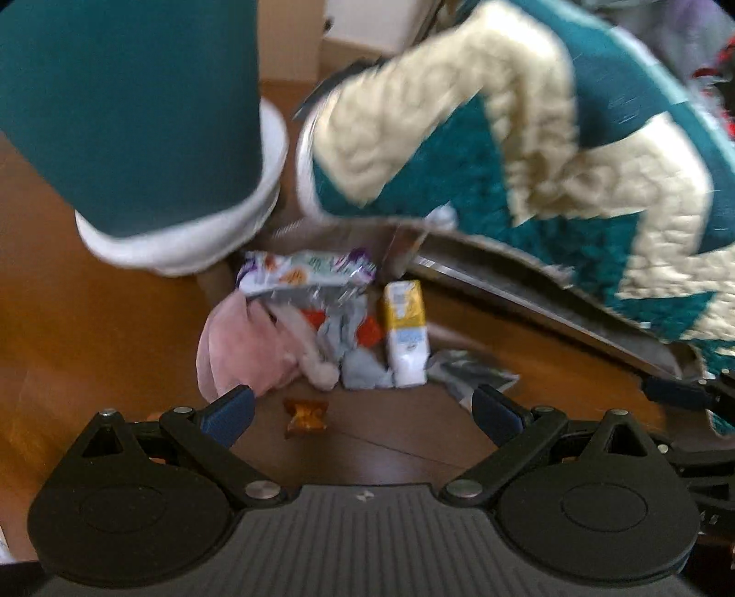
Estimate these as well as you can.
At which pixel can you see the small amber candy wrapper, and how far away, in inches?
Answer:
(307, 417), 15.6 in
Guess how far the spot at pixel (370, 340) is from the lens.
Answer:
Measured from the camera, the spot at pixel (370, 340) is 17.0 in away.
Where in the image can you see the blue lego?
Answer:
I can't see the blue lego here.
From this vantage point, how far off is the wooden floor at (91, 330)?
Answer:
The distance between the lens and the wooden floor at (91, 330) is 15.9 in.
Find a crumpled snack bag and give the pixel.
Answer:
(307, 270)
